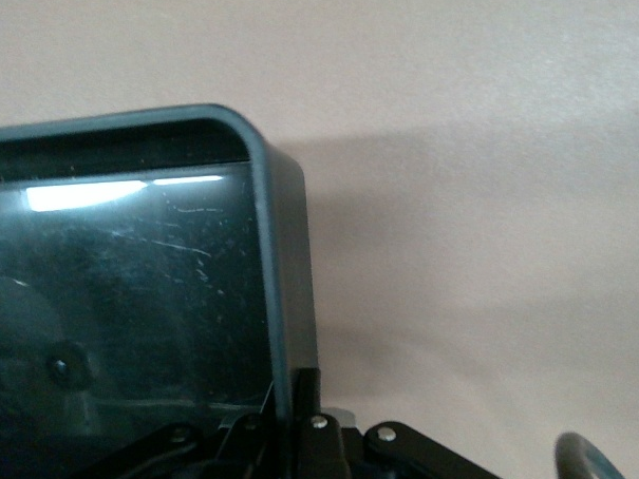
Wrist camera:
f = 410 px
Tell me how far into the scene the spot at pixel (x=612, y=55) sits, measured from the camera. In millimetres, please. Somewhere near 166 millimetres.
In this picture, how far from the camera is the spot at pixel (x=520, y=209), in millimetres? Depth: 182 millimetres.
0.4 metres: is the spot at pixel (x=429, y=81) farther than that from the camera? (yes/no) no
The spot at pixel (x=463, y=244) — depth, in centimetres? 18.9 centimetres.
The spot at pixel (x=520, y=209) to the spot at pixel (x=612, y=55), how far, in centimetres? Just about 7.1 centimetres.
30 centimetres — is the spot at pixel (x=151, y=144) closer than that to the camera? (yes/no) yes
